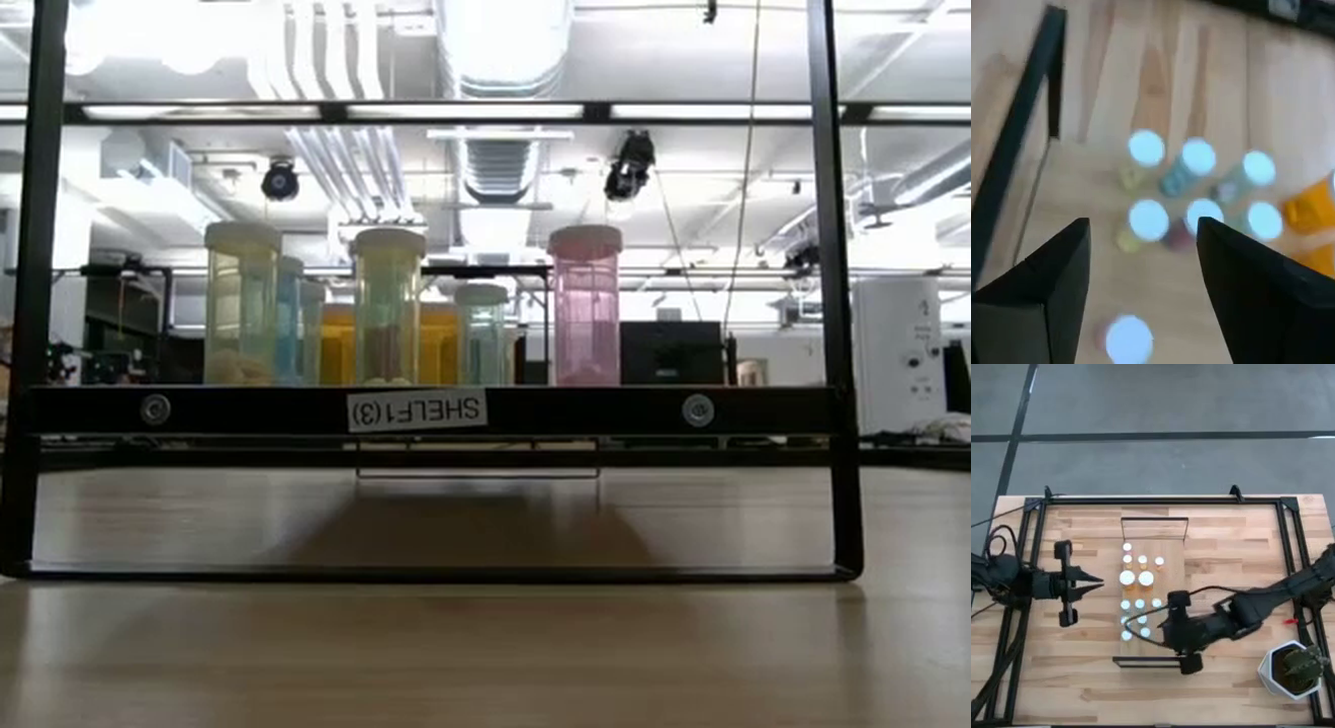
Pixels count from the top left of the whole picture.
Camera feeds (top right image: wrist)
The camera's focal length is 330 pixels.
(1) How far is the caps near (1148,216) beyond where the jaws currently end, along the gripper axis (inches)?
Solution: 3.7 in.
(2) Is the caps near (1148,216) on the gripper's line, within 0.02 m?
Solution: Nope.
